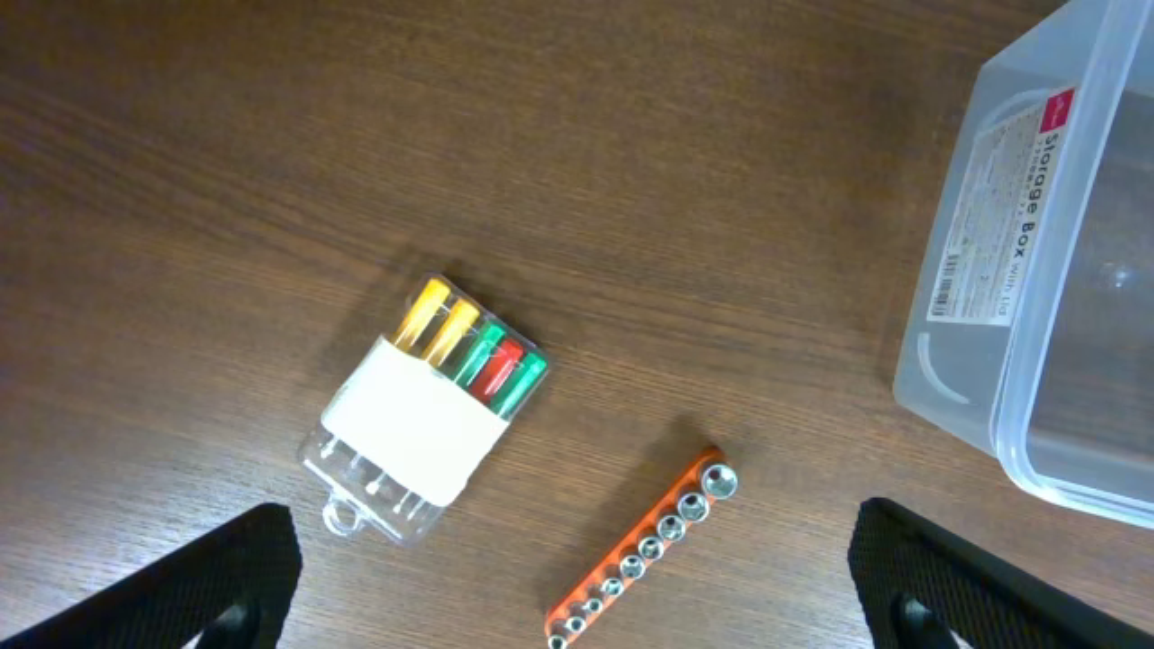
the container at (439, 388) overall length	0.13 metres
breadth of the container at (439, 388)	0.07 metres
